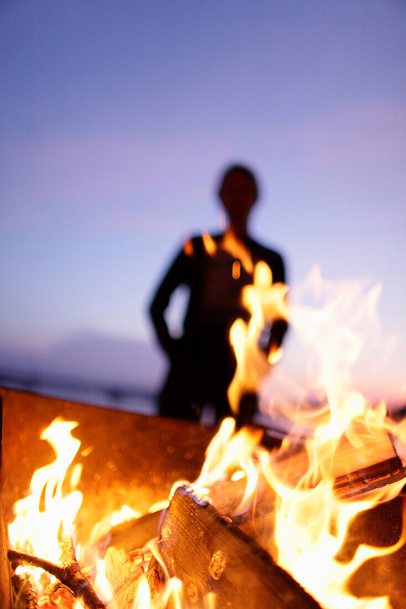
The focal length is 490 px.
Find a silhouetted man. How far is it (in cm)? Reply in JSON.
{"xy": [212, 305], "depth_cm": 194.1}
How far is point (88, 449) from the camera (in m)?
1.597
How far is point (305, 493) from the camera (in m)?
1.301
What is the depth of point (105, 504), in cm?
153.7
